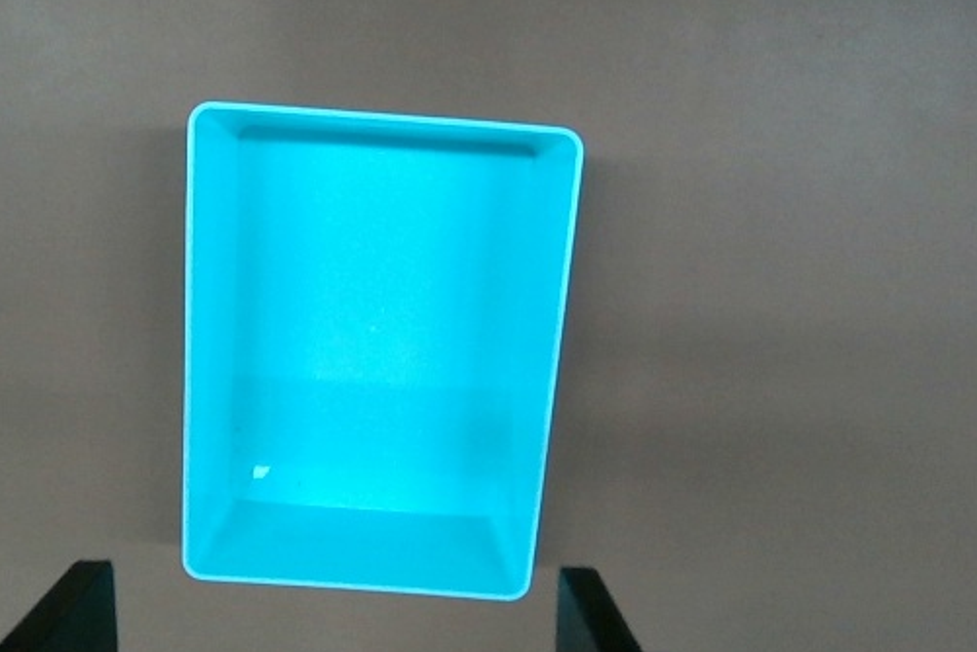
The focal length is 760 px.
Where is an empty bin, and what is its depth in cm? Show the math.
Location: (385, 122)
Endpoints: (185, 339), (559, 364)
Span in pixels = √((559 - 185)² + (364 - 339)²) = 375 px
True span ≈ 24.4 cm
Depth = focal length × true span / span in pixels = 760 × 24.4 / 375 = 49.5 cm
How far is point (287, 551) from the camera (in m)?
0.55
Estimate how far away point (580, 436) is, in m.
0.60
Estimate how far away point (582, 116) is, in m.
0.55
